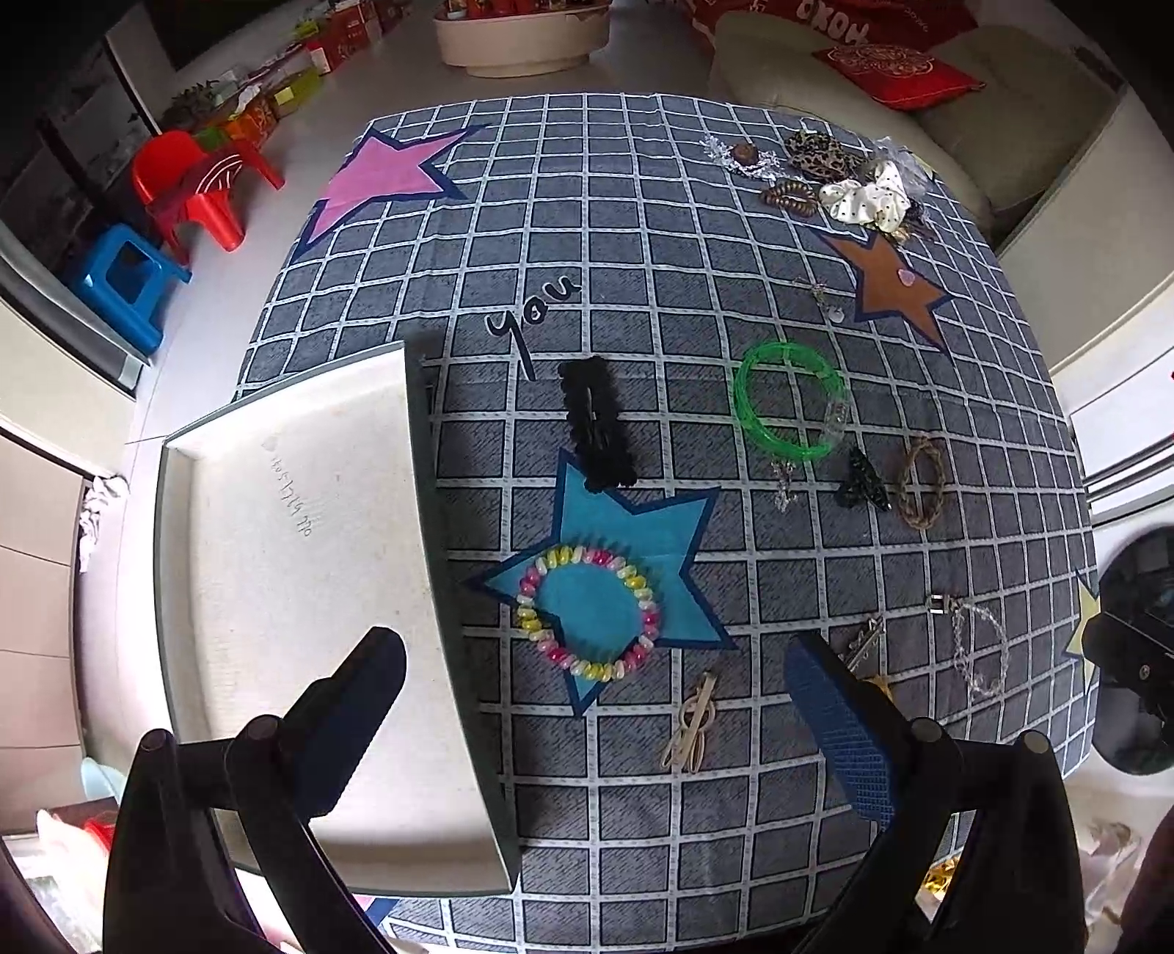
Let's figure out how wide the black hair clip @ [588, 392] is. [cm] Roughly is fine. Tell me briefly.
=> The black hair clip @ [588, 392]: about 3 cm.
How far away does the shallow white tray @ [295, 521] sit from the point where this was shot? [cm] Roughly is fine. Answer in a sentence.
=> Its depth is about 23 cm.
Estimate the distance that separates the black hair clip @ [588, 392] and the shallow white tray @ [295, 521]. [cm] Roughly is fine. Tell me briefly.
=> Approximately 19 cm.
